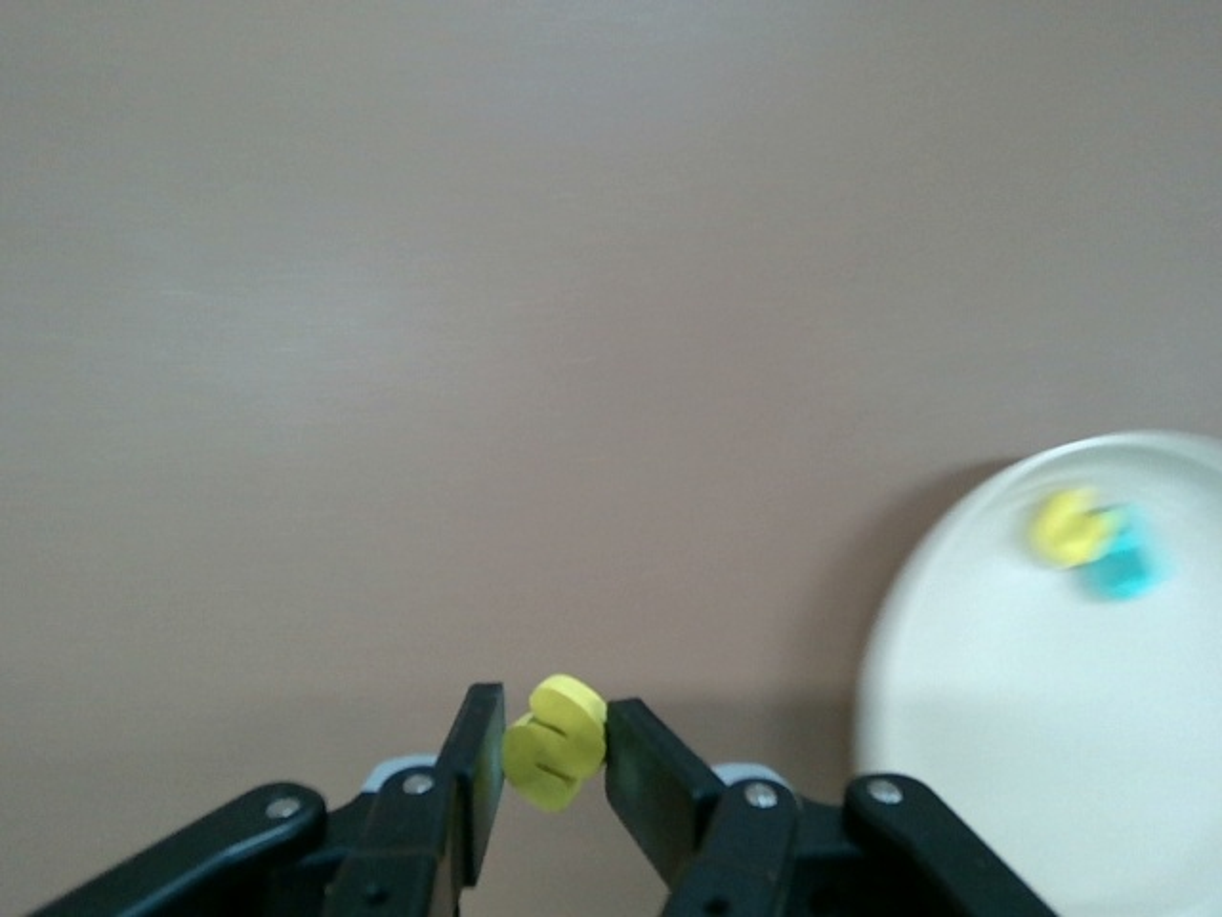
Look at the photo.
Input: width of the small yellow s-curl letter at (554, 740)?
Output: Approximately 1.8 cm.
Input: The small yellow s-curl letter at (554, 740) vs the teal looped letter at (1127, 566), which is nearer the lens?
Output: The small yellow s-curl letter is in front.
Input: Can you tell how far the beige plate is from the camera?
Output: Close to 25.4 cm.
